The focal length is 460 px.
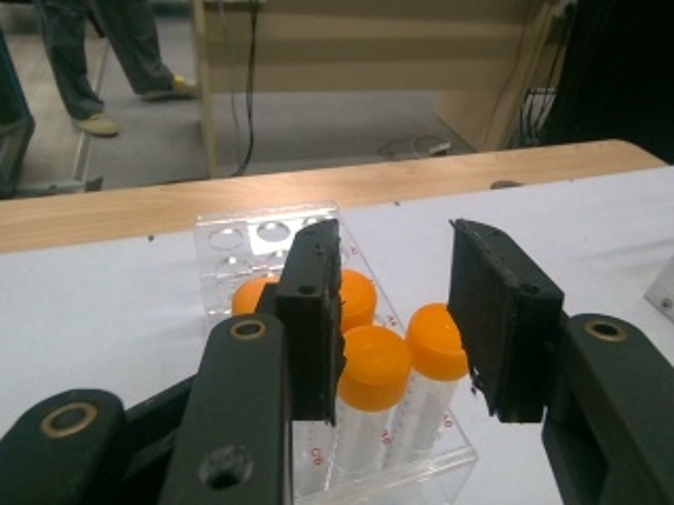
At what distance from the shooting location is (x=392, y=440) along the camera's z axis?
154 mm

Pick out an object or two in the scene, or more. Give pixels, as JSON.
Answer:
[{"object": "clear plastic rack", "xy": [264, 224]}]

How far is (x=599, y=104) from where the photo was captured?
52.61 inches

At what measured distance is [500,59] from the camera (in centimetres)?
158.7

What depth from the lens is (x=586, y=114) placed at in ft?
4.468

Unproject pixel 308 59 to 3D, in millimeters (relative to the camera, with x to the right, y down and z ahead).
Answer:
(-87, -602, 1428)

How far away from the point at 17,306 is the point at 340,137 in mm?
1858

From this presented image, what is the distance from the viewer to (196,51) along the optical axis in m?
1.367

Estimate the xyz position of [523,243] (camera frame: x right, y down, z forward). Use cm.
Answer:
(15.2, -0.8, 36.7)

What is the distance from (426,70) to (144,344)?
4.990ft

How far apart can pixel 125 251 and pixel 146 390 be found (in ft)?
0.390

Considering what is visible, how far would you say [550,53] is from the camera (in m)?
1.596

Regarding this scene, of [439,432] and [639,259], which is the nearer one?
[439,432]

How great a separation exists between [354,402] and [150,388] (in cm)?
17.1

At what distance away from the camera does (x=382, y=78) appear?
5.058 ft

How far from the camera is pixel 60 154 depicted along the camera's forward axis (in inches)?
67.22

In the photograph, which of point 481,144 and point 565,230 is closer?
point 565,230

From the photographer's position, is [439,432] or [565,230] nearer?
[439,432]
